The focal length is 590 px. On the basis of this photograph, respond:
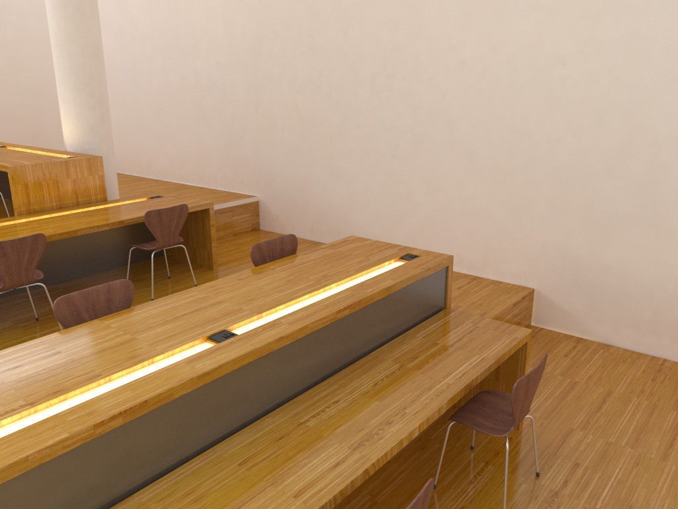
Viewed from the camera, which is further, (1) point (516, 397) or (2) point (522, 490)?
(2) point (522, 490)

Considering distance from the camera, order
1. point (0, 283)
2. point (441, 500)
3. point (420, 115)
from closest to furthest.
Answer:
point (441, 500) → point (0, 283) → point (420, 115)

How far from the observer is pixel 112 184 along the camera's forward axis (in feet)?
18.4

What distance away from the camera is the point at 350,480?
2.00 m

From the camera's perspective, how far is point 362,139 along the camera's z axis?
543cm

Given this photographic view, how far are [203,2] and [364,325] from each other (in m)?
4.90

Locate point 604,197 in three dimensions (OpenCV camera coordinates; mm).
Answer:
(1905, -406, 4208)

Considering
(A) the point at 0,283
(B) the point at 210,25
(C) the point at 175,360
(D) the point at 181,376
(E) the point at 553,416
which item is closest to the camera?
(D) the point at 181,376

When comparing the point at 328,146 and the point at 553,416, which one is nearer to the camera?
the point at 553,416

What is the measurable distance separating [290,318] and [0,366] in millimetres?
1117

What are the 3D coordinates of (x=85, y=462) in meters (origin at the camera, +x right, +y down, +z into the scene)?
(-0.78, 0.64, 1.80)

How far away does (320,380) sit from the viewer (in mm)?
2668

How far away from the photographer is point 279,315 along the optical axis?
8.69ft

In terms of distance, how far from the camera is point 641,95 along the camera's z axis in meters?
3.91

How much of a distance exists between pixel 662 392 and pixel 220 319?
290 centimetres

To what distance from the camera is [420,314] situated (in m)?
3.30

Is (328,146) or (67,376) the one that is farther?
(328,146)

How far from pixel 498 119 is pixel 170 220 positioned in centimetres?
264

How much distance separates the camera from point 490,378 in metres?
3.39

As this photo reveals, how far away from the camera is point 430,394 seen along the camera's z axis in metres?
2.55

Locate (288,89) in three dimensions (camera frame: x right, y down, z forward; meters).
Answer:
(-0.51, -1.64, 5.87)

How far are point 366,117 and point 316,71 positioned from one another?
721 mm

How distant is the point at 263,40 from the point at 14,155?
257cm
